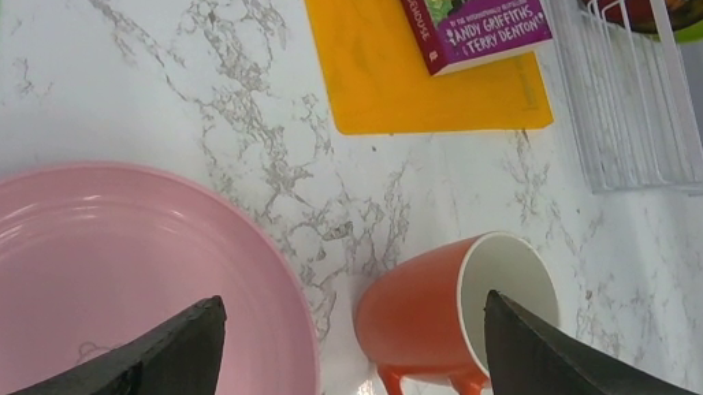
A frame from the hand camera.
(1) is the larger pink plate seen at (47,267) on the gripper's right side
Solution: No
(2) Operator question: is the orange mug seen at (419,321) to the gripper's left in this view?
Solution: No
(3) The orange mug seen at (419,321) is how far from the camera?
Solution: I'd say 278 mm.
(4) Checking: how far is the larger pink plate seen at (47,267) from my camera right now?
Solution: 246 mm.
